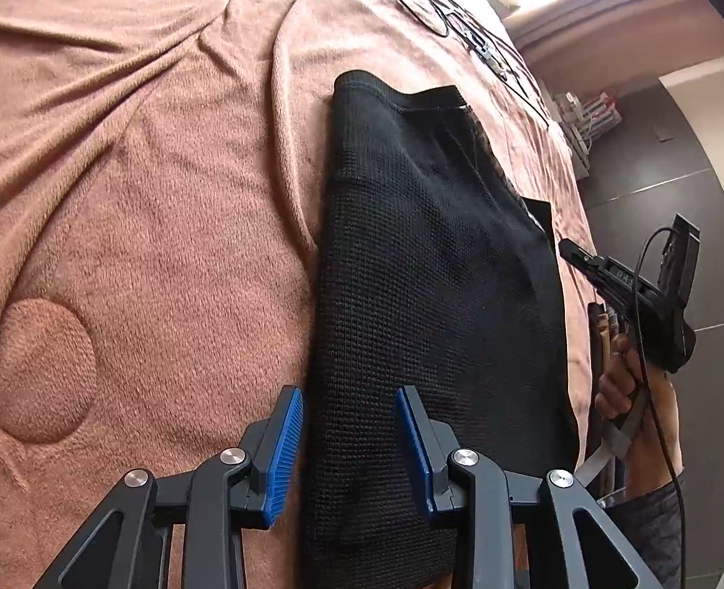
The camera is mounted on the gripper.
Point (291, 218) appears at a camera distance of 6.1 inches.
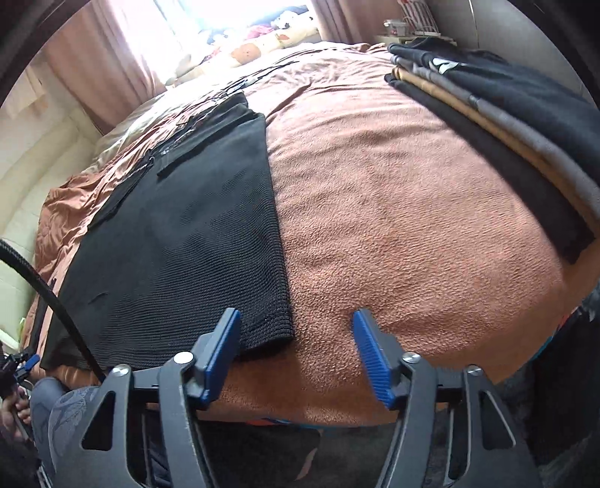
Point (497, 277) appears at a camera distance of 5.1 inches.
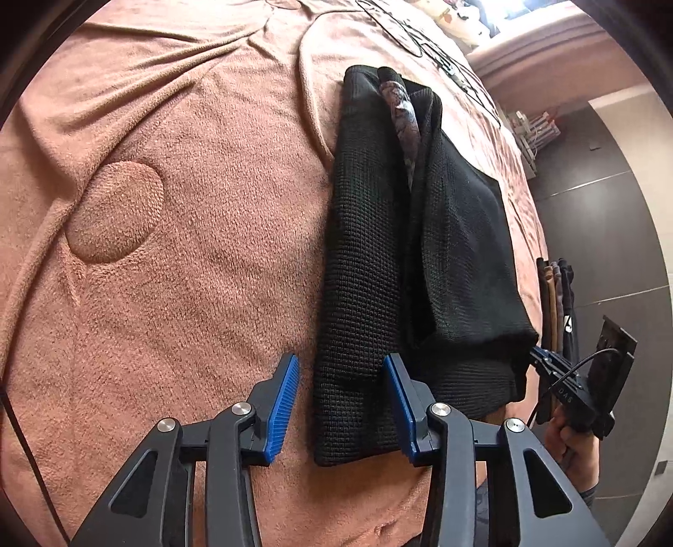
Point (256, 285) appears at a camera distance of 4.7 inches.
